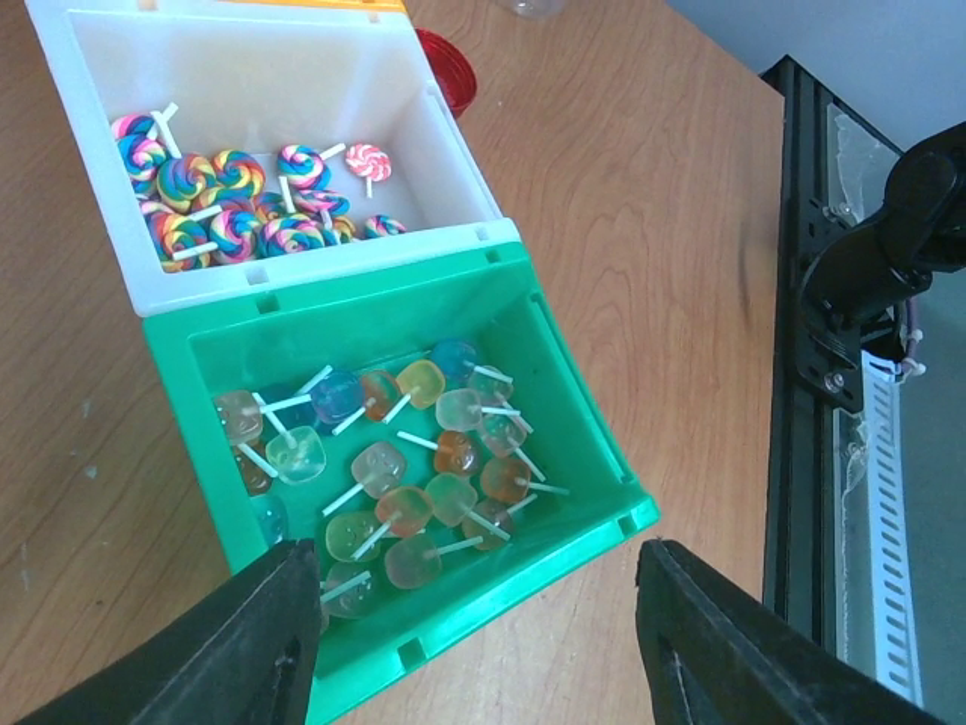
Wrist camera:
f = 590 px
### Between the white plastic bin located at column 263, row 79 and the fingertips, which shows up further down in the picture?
the fingertips

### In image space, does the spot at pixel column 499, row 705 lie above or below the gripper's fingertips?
below

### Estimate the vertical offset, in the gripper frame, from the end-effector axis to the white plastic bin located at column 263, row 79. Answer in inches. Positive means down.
-3.0

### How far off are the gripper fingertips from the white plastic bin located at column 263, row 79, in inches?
9.4

